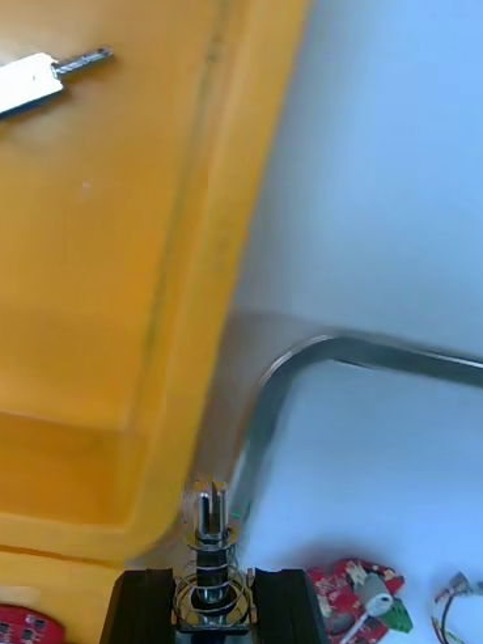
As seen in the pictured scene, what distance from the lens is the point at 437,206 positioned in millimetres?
239

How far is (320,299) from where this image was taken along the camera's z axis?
24.4 cm

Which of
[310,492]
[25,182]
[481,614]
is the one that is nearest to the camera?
[25,182]

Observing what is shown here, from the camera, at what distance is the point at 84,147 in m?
0.210

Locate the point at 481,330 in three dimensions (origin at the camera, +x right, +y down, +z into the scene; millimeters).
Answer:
(119, 4, 260)

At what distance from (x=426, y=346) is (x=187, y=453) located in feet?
0.451

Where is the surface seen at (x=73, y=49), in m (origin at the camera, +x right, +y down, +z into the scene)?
(-0.065, -0.106, 0.199)

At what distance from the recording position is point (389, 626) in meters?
0.291

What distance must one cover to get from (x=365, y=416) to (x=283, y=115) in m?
0.148

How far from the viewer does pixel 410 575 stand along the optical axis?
0.299 metres

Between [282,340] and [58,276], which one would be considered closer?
[58,276]

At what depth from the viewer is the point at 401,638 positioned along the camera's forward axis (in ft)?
1.030

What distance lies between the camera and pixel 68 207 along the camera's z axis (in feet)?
0.709

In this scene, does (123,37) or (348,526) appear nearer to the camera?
(123,37)

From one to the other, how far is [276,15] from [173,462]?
147 millimetres

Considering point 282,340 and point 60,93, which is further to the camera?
point 282,340

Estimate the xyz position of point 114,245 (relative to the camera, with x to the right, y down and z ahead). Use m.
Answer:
(-0.055, -0.033, 0.223)

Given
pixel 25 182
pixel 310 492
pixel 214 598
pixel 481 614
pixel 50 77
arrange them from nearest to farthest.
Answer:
pixel 214 598 < pixel 50 77 < pixel 25 182 < pixel 310 492 < pixel 481 614

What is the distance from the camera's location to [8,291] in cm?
22.3

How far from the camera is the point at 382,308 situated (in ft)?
0.819

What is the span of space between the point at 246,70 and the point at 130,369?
142mm

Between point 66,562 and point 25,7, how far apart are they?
0.695 feet

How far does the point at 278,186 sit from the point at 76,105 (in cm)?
8.9
